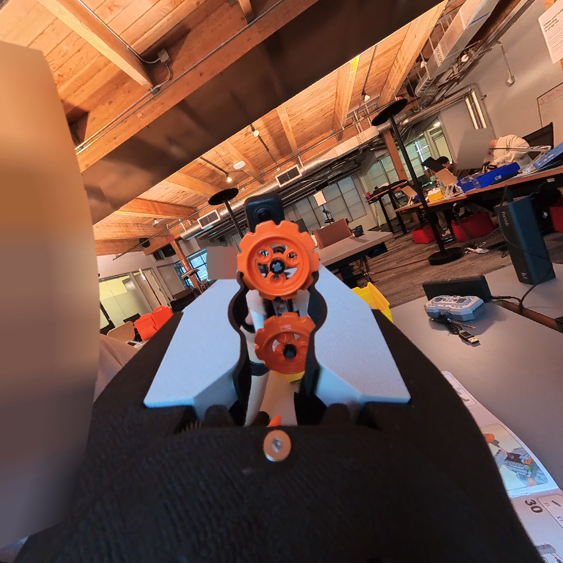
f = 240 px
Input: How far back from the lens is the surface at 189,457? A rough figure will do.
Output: 5 centimetres.
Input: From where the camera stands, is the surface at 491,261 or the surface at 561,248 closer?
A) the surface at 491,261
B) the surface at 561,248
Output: B
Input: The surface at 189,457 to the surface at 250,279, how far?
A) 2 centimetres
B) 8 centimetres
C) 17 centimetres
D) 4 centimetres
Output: B
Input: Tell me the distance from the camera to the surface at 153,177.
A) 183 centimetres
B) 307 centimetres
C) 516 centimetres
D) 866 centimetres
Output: B
